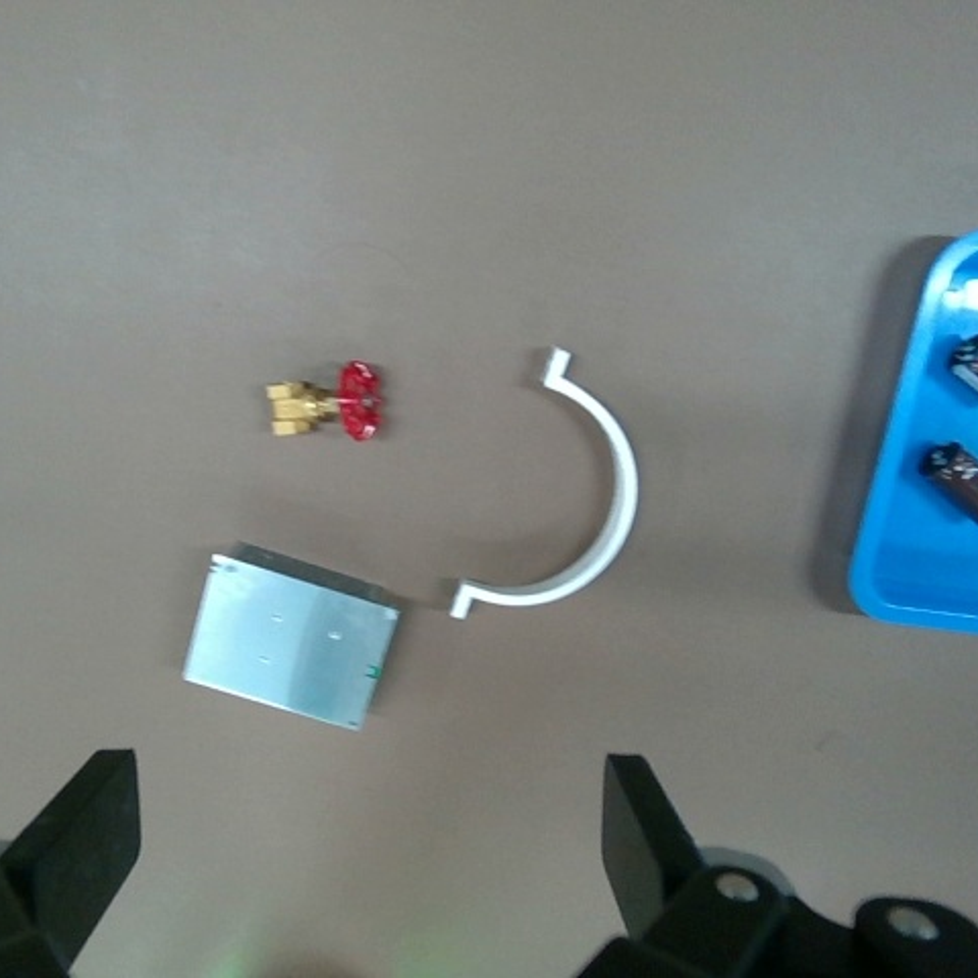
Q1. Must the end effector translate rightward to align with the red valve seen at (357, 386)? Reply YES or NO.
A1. NO

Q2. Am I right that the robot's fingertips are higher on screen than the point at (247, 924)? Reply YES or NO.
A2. YES.

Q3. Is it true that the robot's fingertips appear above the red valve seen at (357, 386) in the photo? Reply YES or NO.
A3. NO.

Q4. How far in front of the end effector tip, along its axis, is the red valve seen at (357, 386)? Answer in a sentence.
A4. Only counting the approach direction, the red valve seen at (357, 386) is forward of the fingertip plane by 0.349 metres.

